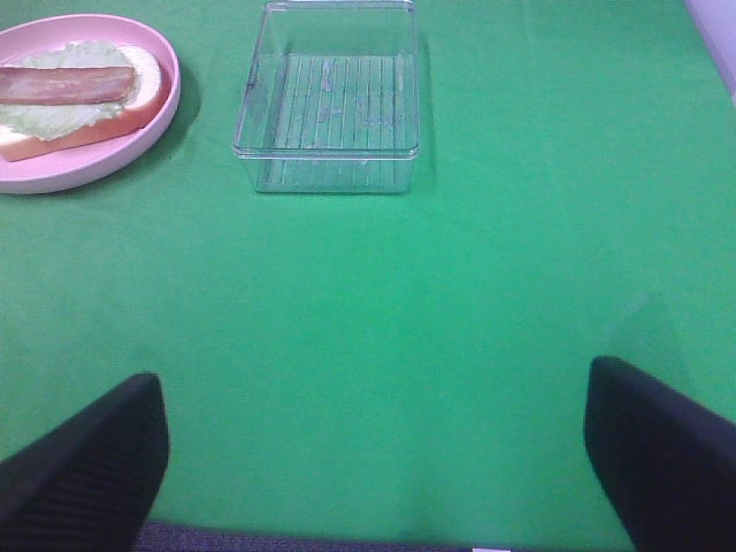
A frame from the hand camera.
How far from the tips of my gripper is the plate at column 62, row 169?
41.9 cm, roughly.
